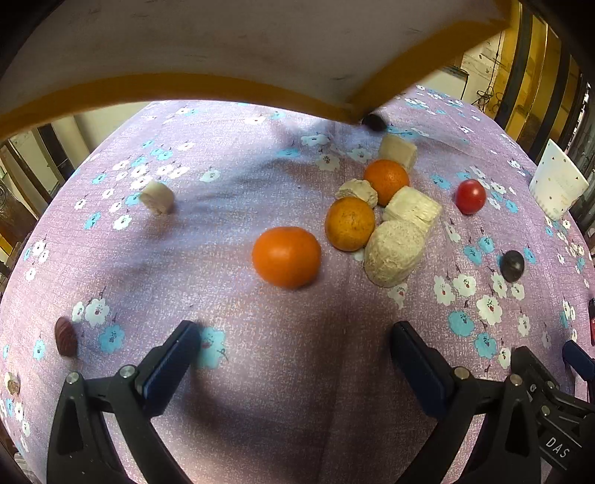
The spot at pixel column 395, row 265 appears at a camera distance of 10.7 centimetres.
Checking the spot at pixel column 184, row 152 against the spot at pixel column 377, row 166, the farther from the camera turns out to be the spot at pixel column 184, row 152.
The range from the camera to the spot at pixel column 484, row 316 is 10.9 centimetres.
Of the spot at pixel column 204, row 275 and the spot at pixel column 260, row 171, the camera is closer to the spot at pixel column 204, row 275.
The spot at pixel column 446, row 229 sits 14.6 centimetres from the camera.
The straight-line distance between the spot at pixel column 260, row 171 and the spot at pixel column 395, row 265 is 13.2 centimetres.
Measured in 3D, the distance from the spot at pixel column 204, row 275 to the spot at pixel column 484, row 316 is 18.3 centimetres.
